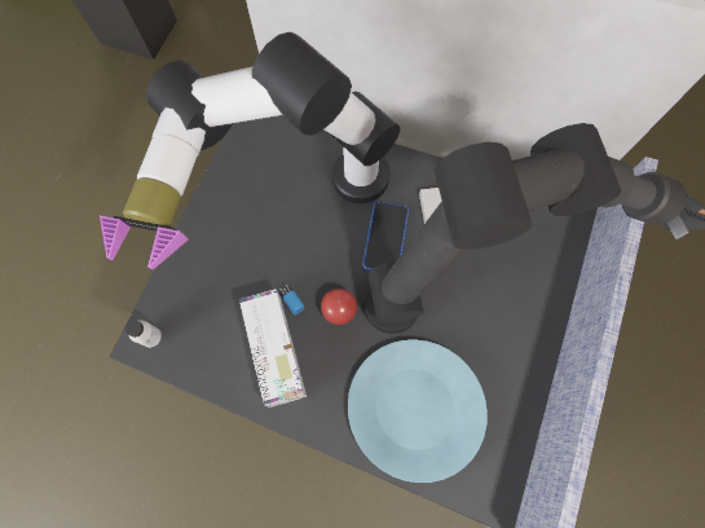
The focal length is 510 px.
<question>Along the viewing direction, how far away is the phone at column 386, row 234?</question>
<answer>1.049 metres.</answer>
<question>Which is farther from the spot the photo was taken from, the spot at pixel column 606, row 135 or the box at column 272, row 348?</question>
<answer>The spot at pixel column 606, row 135.</answer>
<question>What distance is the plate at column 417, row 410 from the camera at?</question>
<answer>0.946 metres.</answer>
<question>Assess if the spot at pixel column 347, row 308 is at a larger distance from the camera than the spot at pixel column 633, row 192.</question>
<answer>Yes.</answer>
